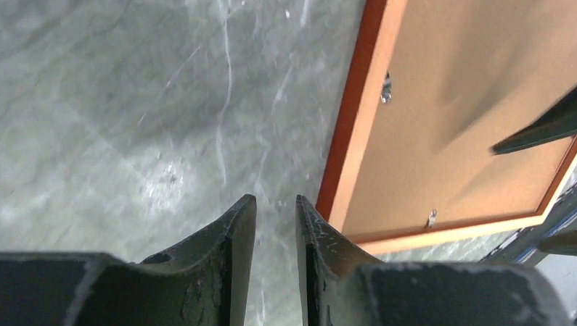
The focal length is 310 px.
Seen from the camera, pixel (x=290, y=193) lies at a depth of 22.1 centimeters.
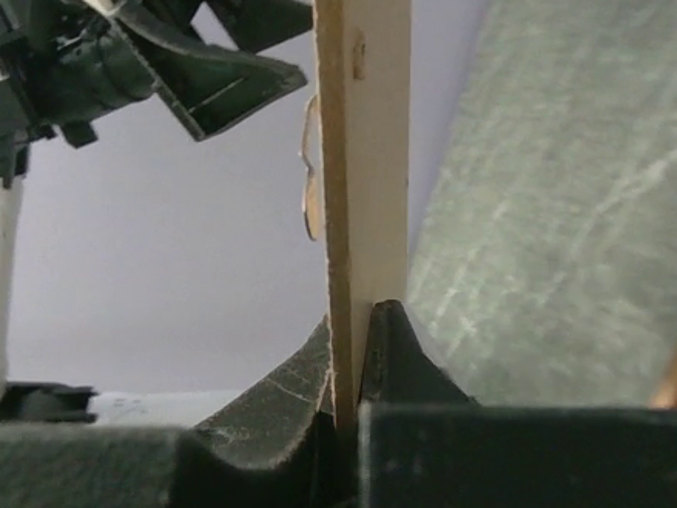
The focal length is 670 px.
Seen from the camera, pixel (x=80, y=54) lies at a depth of 48.2 centimeters.
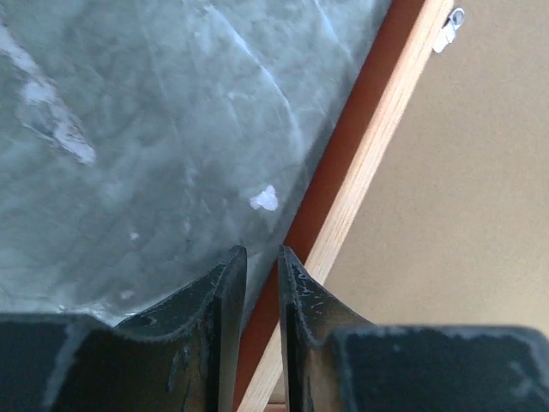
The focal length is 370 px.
Seen from the camera, pixel (x=433, y=260) lies at a depth of 21.4 centimeters.
